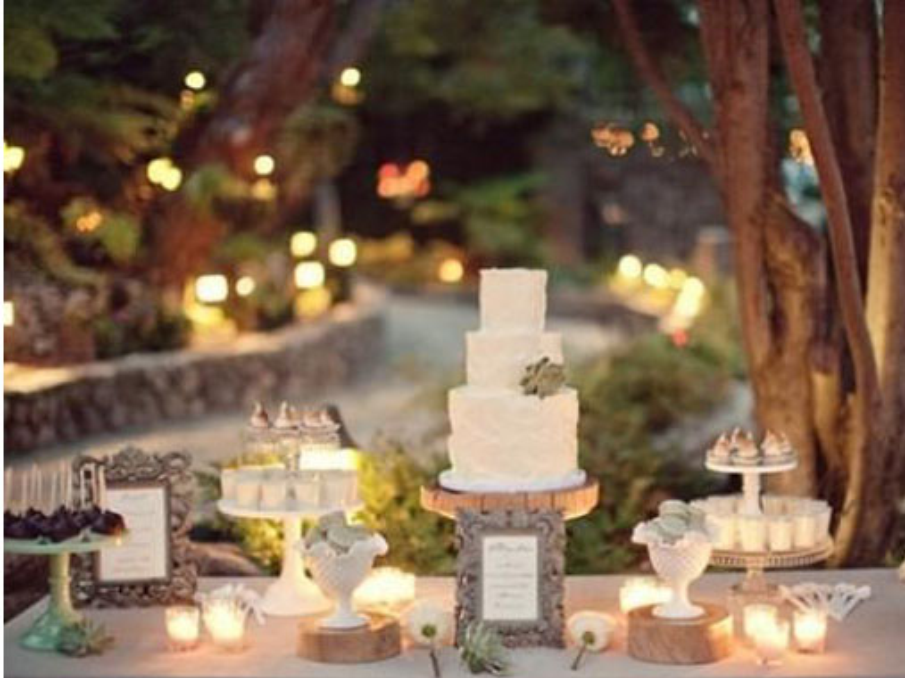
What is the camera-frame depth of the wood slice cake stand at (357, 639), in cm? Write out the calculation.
Opposite edges: (297, 643), (402, 634)
Real span across the view ≈ 31.8 cm
Apparent span = √((402 - 297)² + (643 - 634)²) = 105 px
Focal length ≈ 1780 px
Depth = focal length × real span / apparent span = 1780 × 31.8 / 105 = 539.1 cm
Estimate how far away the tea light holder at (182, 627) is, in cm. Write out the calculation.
Opposite edges: (182, 604), (182, 650)
Real span across the view ≈ 14.3 cm
Apparent span = 650 - 604 = 46 px
Depth = focal length × real span / apparent span = 1780 × 14.3 / 46 = 553.3 cm
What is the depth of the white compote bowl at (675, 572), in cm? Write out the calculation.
Opposite edges: (684, 536), (684, 620)
Real span across the view ≈ 25.5 cm
Apparent span = 620 - 536 = 84 px
Depth = focal length × real span / apparent span = 1780 × 25.5 / 84 = 540.4 cm
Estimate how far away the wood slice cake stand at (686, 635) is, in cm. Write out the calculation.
Opposite edges: (626, 636), (733, 633)
Real span across the view ≈ 32.2 cm
Apparent span = √((733 - 626)² + (636 - 633)²) = 107 px
Depth = focal length × real span / apparent span = 1780 × 32.2 / 107 = 535.7 cm
